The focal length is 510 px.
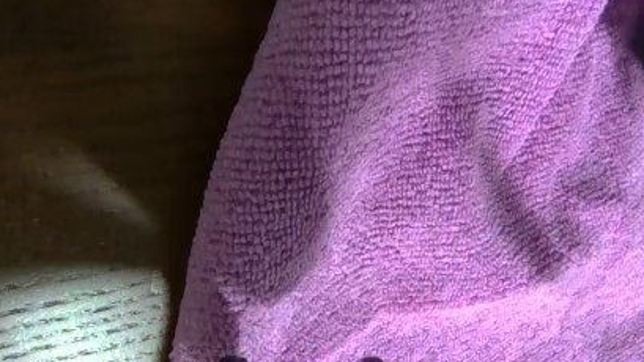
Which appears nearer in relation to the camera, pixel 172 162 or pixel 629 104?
pixel 172 162

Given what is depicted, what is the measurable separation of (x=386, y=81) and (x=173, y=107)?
4.1 centimetres

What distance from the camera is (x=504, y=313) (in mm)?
159

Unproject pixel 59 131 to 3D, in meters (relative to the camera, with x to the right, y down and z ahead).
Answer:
(-0.046, -0.009, 0.087)

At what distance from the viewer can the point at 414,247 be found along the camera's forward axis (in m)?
0.127

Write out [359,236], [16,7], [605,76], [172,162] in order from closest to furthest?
1. [16,7]
2. [172,162]
3. [359,236]
4. [605,76]

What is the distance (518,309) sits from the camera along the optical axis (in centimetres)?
16.1

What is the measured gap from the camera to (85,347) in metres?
0.101

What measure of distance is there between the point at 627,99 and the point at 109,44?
142 millimetres

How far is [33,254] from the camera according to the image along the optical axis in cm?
9.1

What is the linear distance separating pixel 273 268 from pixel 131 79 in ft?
0.146

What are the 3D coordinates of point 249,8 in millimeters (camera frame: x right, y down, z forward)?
(-14, -32, 97)

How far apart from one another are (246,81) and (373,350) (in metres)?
0.082

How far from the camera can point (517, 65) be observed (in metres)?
0.122

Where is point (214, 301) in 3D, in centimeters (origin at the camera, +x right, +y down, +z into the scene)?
(-2.2, 2.4, 10.0)

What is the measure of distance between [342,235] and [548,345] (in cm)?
10.8

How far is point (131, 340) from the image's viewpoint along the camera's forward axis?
0.348 feet

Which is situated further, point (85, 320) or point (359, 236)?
point (359, 236)

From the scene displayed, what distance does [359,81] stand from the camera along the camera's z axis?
9.5cm

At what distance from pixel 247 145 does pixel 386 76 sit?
0.029 meters

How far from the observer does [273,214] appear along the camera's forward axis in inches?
3.84

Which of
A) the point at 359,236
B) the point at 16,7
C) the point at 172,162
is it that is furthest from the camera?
the point at 359,236

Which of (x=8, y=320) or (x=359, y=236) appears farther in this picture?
(x=359, y=236)
